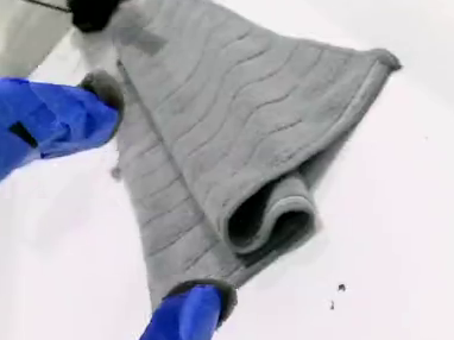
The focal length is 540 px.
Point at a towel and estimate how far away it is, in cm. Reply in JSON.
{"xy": [237, 105], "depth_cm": 31.2}
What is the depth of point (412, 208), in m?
0.222
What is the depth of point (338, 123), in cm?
26.5
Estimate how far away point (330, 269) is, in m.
0.234
